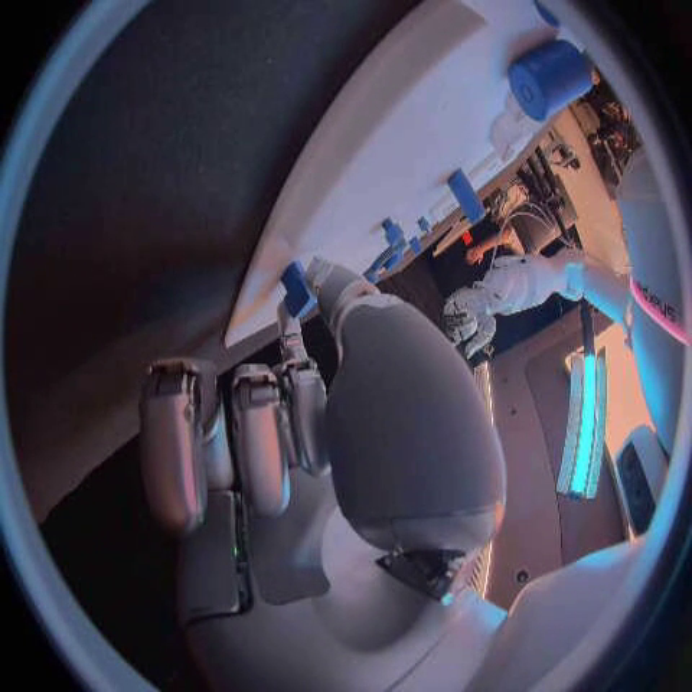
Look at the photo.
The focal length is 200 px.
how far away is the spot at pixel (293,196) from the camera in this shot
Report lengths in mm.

roughly 73 mm

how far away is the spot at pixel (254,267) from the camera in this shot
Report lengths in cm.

roughly 10 cm

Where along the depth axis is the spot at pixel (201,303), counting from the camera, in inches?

roughly 4 in

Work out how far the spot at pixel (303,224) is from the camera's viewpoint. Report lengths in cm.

roughly 8 cm

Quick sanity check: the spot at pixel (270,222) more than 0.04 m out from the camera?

yes

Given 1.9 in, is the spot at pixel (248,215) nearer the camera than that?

no

